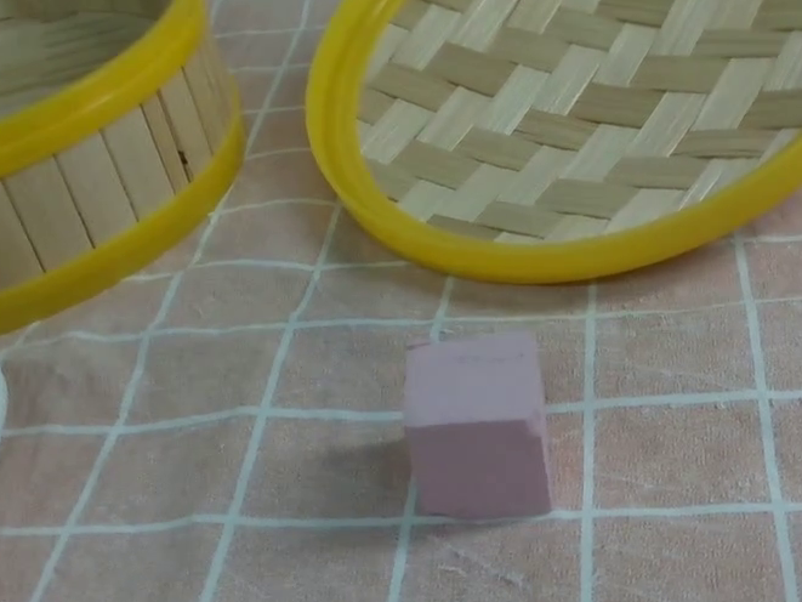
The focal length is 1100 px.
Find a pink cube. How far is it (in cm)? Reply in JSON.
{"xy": [475, 418], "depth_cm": 26.4}
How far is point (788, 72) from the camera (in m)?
0.358
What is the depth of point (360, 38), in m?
0.456
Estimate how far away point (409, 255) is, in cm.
37.1
